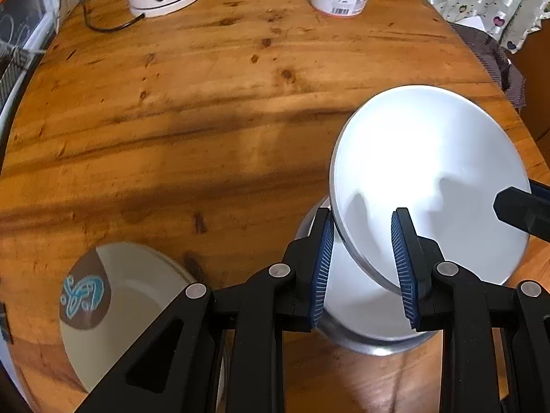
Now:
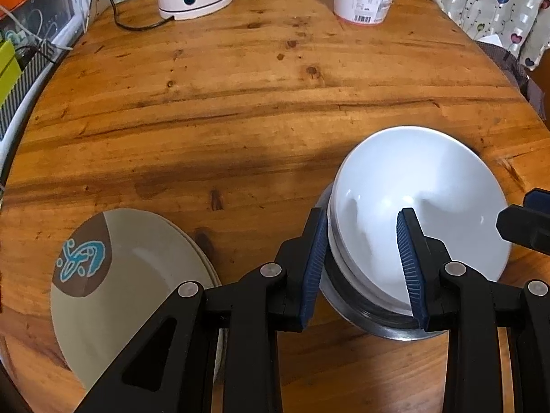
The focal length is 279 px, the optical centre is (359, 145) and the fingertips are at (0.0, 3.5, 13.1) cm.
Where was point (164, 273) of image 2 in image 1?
[159, 300]
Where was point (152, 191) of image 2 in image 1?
[138, 217]
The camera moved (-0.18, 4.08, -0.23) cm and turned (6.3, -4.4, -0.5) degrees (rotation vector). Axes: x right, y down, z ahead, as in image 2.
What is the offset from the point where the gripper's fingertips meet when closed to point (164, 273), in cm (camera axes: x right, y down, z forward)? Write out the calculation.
In image 1: (159, 300)
Lens distortion: too large to triangulate
Depth by eye: about 13.1 cm
Right of the camera: about -12.4 cm
Down from the camera: about 8.2 cm
Offset = (right, down, depth) - fingertips = (-12.4, 8.2, 13.1) - (0.0, 3.5, 13.1) = (-12.4, 4.7, 0.0) cm
Between the fingers? no
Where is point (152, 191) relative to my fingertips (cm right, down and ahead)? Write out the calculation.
In image 1: (138, 217)
Lens distortion: too large to triangulate
Depth by eye: about 18.8 cm
Right of the camera: about -17.7 cm
Down from the camera: about 4.0 cm
Offset = (right, down, depth) - fingertips = (-17.7, 4.0, 18.8) - (0.0, 3.5, 13.1) = (-17.7, 0.5, 5.7) cm
Between the fingers? no
